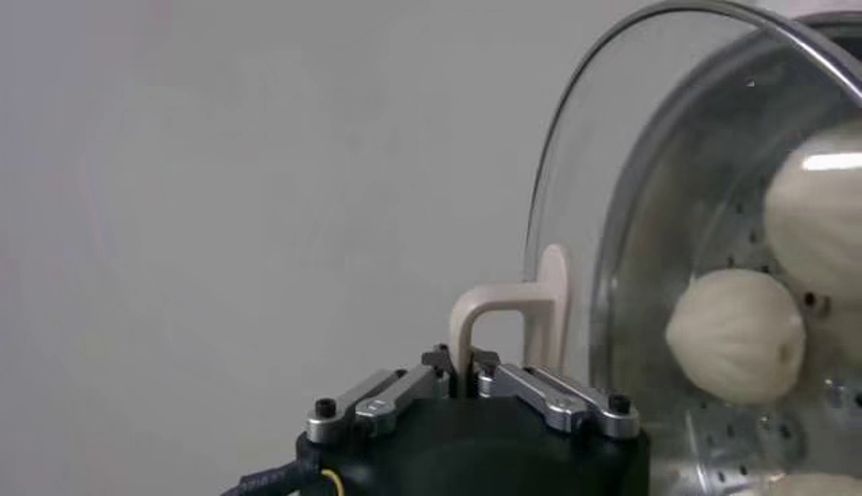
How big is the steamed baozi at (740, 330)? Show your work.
Real span ~ 7.4 cm
Endpoints: (713, 394), (766, 274)
Apparent span = sqrt((766 - 713)**2 + (394 - 274)**2) = 131 px
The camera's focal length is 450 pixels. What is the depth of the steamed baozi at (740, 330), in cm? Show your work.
Distance = focal length * real span / apparent span = 450 * 7.4 / 131 = 25.4 cm
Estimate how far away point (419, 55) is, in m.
0.504
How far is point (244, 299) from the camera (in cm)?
55.0
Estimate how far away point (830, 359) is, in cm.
21.5
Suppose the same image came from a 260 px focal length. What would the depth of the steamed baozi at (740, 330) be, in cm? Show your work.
Distance = focal length * real span / apparent span = 260 * 7.4 / 131 = 14.7 cm
